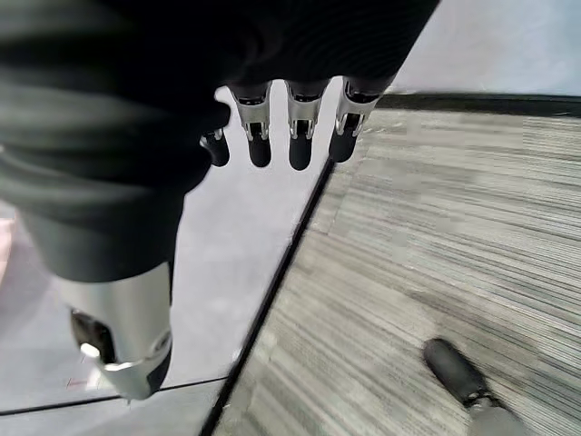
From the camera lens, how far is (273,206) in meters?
0.814

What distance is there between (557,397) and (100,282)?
0.650 metres

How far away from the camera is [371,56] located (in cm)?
7.6

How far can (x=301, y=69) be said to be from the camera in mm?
77

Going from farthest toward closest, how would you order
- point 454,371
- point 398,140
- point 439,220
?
point 398,140 → point 439,220 → point 454,371

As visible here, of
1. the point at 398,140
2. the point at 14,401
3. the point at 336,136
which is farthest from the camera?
the point at 398,140

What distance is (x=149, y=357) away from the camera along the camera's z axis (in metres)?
0.081

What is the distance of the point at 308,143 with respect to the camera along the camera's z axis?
0.548 feet

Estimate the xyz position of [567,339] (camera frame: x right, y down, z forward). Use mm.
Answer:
(461, 169, 444)

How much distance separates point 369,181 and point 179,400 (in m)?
0.695

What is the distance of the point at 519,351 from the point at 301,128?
0.564m

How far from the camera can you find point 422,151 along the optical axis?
0.652m

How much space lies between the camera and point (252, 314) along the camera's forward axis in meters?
0.839

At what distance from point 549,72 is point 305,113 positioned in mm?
631

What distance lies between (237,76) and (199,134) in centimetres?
1.7

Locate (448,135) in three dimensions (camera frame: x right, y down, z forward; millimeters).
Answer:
(377, -211, 627)

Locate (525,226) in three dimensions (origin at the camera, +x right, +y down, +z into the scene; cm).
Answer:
(44.8, -1.0, 51.3)

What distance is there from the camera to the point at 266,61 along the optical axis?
71mm

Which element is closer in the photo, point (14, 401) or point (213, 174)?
point (14, 401)

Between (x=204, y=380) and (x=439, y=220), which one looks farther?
(x=204, y=380)

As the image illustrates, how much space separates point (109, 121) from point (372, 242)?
664 mm

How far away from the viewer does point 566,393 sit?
0.429 m

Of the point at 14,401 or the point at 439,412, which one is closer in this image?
the point at 14,401
